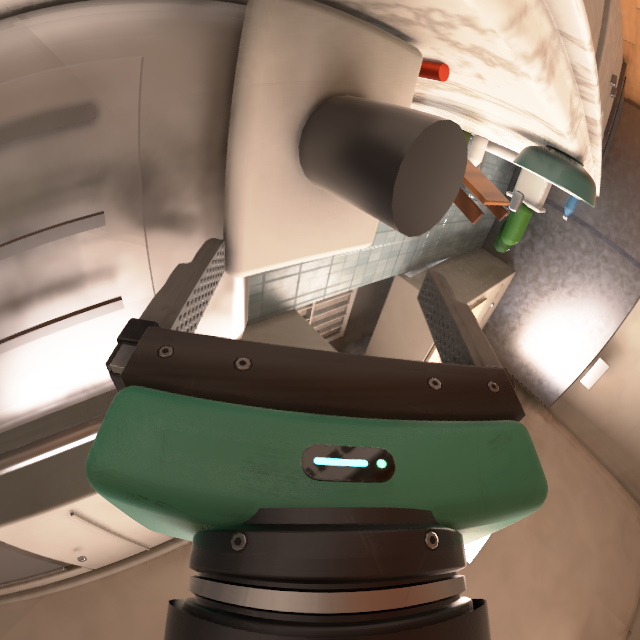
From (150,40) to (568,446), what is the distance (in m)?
3.448

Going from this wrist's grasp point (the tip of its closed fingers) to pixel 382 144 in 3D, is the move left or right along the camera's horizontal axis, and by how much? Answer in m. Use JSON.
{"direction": "right", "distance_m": 0.020}

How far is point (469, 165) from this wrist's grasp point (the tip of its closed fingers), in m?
0.539

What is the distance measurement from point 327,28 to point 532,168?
40.8cm

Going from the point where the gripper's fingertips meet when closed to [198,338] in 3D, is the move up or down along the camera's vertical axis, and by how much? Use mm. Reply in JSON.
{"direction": "down", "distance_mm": 33}

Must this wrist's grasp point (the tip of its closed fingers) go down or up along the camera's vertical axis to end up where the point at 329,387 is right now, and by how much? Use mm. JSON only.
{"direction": "down", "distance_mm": 44}

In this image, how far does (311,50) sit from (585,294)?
2.630 metres

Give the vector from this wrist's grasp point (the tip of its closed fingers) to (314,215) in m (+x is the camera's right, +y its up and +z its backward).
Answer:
(-0.007, 0.033, -0.009)

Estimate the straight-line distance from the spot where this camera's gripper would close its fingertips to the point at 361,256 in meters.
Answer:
1.220

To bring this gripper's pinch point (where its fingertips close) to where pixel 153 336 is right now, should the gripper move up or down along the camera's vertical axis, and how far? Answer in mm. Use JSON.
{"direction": "down", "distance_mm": 32}

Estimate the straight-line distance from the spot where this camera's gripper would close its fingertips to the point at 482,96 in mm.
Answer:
273

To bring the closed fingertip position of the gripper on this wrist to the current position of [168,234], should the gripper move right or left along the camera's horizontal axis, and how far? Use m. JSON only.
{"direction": "left", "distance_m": 0.089}

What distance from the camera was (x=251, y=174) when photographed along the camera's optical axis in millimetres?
129

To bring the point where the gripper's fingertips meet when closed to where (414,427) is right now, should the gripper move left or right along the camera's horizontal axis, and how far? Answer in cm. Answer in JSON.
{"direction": "right", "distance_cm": 1.8}

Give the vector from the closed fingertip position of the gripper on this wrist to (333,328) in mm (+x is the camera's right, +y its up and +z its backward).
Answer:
(91, -87, -1960)

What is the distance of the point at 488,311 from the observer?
2275mm

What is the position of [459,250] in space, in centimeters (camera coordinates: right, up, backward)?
(104.0, 51.8, -206.8)

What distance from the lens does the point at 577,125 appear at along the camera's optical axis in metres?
0.203

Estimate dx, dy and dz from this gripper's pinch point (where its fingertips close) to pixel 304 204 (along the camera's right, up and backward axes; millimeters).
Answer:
(-12, 36, 1)

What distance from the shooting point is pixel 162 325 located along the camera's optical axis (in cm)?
9.5
